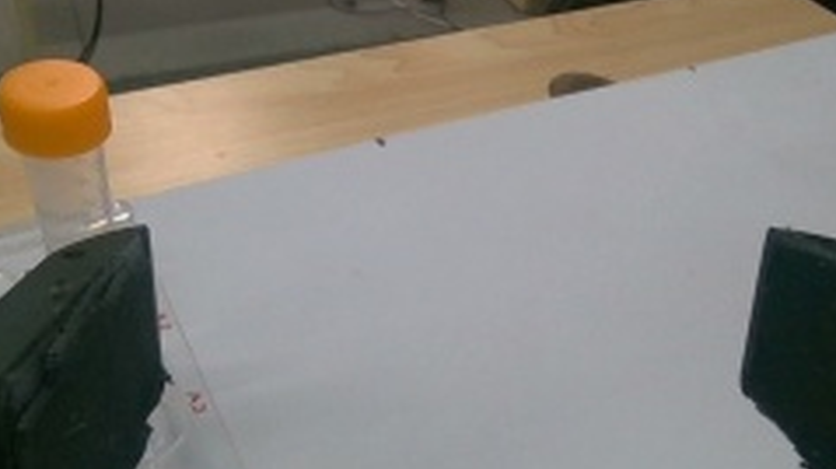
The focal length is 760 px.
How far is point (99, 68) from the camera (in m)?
1.54
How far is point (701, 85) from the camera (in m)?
0.41
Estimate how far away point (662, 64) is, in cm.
46.5
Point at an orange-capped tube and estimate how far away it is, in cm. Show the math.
Pixel: (50, 92)
Edges: (25, 162), (110, 129)
Apparent span = sqrt((110 - 25)**2 + (162 - 129)**2) = 91 px
True span ~ 1.8 cm
Depth = focal length * true span / apparent span = 760 * 1.8 / 91 = 15.0 cm
